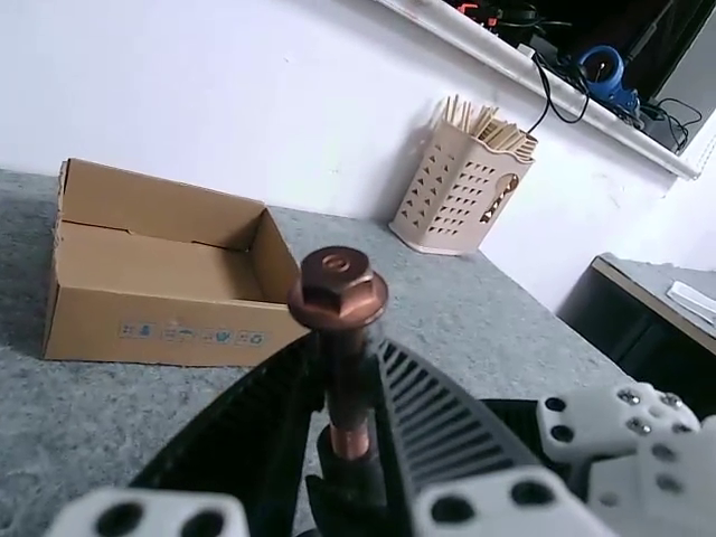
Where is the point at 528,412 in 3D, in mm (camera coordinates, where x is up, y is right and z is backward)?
(-44, 52, -154)

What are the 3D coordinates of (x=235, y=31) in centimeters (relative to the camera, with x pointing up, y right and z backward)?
(21.2, -10.9, -45.3)

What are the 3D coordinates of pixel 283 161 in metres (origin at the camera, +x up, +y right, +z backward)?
(0.120, -0.082, -0.564)

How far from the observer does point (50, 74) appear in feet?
1.281

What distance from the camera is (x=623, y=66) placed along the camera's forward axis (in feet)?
3.158

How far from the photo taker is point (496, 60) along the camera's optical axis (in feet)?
2.110

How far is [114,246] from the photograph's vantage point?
0.378 meters

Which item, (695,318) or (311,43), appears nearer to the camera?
(311,43)

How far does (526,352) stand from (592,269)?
835 millimetres

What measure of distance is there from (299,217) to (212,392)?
31.8cm

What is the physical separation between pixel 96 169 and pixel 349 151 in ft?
1.028

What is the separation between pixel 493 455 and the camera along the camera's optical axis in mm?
82

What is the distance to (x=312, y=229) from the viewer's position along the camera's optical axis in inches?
22.66

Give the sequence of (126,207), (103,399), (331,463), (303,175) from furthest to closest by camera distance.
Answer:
(303,175)
(126,207)
(103,399)
(331,463)

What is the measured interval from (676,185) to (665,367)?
17.78 inches

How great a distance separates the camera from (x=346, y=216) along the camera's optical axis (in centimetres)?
67.4

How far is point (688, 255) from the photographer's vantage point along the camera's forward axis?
1.646 metres

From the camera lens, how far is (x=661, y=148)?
1.067 m

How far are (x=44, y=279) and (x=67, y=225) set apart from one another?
0.225 feet

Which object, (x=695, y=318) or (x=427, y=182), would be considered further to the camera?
(x=695, y=318)

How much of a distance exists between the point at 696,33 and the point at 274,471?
1.386 m

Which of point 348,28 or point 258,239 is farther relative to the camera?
point 348,28

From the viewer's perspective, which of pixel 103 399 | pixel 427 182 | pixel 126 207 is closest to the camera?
pixel 103 399
